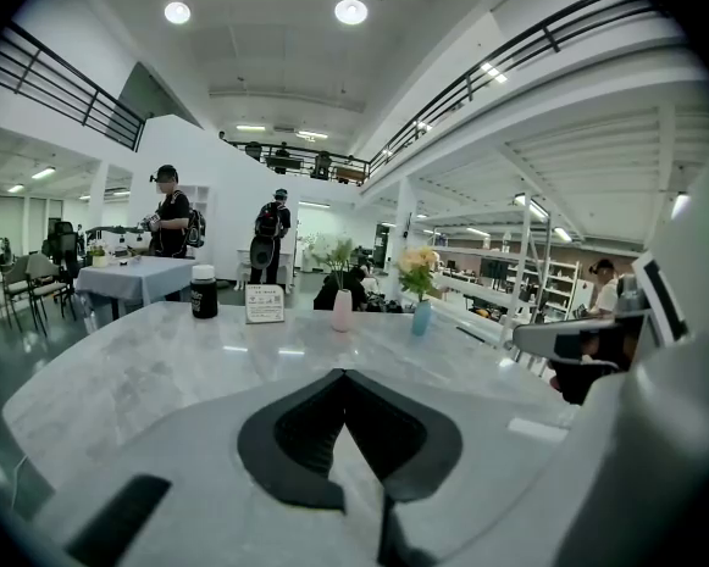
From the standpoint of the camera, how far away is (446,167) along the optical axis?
2551mm

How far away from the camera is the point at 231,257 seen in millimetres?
3008

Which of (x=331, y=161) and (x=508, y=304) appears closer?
(x=508, y=304)

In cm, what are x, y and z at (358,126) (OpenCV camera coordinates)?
(18.5, -526.7, 504.1)

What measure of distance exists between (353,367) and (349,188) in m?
5.51

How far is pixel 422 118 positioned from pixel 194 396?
440.7 centimetres

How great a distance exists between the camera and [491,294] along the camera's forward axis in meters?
1.77

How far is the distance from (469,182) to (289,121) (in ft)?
18.51

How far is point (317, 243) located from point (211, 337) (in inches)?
14.95

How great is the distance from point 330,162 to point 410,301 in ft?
14.76

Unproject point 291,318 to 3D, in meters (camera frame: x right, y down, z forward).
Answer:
(-0.212, 0.120, 0.593)

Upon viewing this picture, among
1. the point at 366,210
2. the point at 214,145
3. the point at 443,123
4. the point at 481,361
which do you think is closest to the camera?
the point at 481,361

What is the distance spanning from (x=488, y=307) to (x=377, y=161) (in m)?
4.58

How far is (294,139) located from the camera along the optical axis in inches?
193.26

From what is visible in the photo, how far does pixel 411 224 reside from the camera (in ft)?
9.90

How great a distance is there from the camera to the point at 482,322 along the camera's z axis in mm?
2036

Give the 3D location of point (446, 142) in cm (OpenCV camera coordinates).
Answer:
(125.2, -188.7, 197.7)

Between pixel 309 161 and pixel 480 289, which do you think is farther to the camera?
pixel 309 161

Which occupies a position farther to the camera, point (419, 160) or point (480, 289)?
point (419, 160)

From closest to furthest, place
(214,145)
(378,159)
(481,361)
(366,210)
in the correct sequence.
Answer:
(481,361), (214,145), (378,159), (366,210)

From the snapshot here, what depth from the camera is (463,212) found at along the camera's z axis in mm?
2073

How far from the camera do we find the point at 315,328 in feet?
1.83

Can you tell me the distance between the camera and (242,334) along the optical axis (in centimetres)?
43.7
